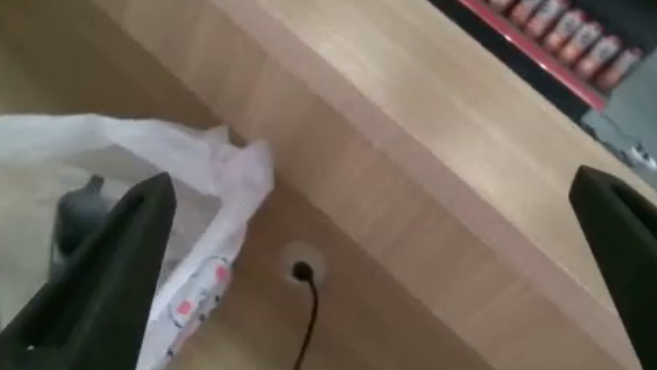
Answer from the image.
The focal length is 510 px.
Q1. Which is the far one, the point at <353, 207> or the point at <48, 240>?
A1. the point at <353, 207>

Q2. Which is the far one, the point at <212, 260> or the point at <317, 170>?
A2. the point at <317, 170>

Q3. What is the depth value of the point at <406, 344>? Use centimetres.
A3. 47.5 centimeters

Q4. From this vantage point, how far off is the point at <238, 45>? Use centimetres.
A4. 49.5 centimeters

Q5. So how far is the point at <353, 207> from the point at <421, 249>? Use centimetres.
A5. 7.8 centimeters

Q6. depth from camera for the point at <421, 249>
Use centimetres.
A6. 47.4 centimeters

